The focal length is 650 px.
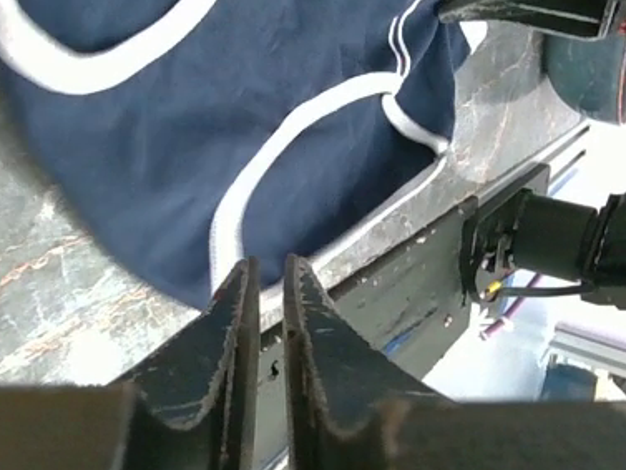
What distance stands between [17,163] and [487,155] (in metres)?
0.38

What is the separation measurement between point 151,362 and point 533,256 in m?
0.47

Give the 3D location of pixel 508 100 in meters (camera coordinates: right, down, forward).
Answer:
(0.147, -0.102, 0.492)

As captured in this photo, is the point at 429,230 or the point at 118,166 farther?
the point at 429,230

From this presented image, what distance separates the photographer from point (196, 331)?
10.1cm

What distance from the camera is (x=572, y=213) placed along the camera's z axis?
1.663 feet

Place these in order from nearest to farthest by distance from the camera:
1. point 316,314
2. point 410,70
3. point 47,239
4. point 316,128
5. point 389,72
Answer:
point 316,314 < point 47,239 < point 316,128 < point 389,72 < point 410,70

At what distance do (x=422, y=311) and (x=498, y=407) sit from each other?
1.330 ft

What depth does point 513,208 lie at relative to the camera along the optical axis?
522mm

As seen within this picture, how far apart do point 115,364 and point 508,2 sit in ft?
0.93

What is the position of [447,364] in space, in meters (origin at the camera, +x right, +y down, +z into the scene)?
(0.102, 0.098, 0.511)

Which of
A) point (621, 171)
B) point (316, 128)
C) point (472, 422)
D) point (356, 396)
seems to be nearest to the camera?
point (472, 422)

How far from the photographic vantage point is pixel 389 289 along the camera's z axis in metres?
0.38

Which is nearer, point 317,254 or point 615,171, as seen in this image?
point 317,254

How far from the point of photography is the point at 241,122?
0.22m

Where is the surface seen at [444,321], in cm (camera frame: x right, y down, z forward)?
(9.1, 5.9, 46.7)

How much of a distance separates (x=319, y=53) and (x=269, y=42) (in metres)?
0.03

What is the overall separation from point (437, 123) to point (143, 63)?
18.9 centimetres

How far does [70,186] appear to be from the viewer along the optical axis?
166mm

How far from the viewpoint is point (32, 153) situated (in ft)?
0.52

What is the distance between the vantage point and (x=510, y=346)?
0.69 m

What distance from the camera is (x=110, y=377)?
8.0 cm

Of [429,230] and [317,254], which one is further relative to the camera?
[429,230]
